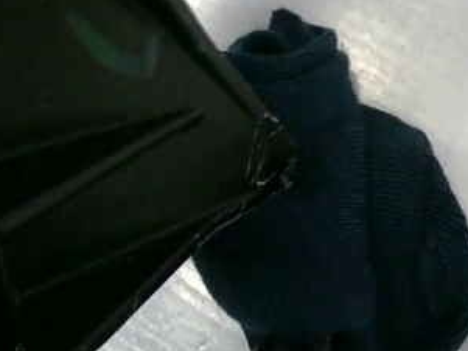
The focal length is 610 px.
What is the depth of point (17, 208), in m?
0.074
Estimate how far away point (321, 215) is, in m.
0.135
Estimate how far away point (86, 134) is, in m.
0.088
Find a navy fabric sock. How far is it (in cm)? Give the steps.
Location: (361, 257)
Edge pixels: (224, 307), (422, 133)
Apparent span = sqrt((422 - 224)**2 + (307 - 133)**2) = 264 px
Physical span ~ 6.3 cm
Distance = focal length * physical span / apparent span = 610 * 6.3 / 264 = 14.6 cm
